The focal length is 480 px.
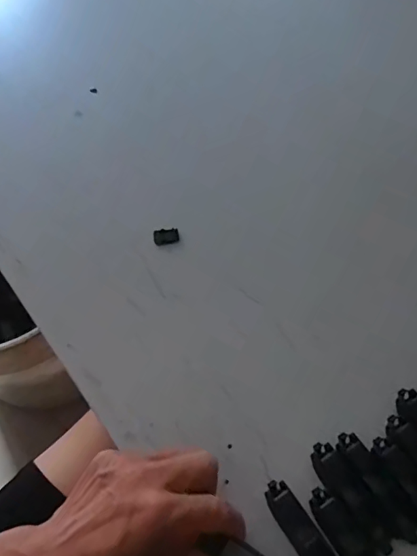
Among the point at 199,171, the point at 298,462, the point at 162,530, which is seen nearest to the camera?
the point at 162,530

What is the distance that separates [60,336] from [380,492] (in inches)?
9.78

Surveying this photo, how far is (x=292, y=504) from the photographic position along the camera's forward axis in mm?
301

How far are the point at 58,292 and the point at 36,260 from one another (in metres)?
0.04

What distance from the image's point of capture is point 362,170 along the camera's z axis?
484 mm

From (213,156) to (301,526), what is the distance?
1.054 feet

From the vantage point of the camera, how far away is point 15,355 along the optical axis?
0.59m

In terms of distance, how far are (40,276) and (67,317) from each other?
43mm

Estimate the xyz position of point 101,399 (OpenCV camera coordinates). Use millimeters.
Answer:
(-77, 88, 342)

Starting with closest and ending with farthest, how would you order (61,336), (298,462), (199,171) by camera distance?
(298,462) → (61,336) → (199,171)

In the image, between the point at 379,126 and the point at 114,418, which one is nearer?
the point at 114,418

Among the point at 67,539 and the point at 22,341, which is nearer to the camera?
the point at 67,539

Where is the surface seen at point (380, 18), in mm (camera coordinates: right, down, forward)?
(190, -288, 559)

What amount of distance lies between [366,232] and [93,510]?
0.35m

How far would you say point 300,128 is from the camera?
1.584 feet

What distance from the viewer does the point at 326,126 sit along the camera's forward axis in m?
0.49

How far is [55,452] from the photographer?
41.8cm

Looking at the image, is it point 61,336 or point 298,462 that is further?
point 61,336

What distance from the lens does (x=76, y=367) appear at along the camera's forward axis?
13.86 inches

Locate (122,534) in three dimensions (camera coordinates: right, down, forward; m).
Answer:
(-0.045, 0.133, 0.242)

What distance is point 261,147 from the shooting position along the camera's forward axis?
472 mm

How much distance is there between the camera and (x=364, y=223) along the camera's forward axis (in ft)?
1.56

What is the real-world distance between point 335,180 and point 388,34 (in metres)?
0.20
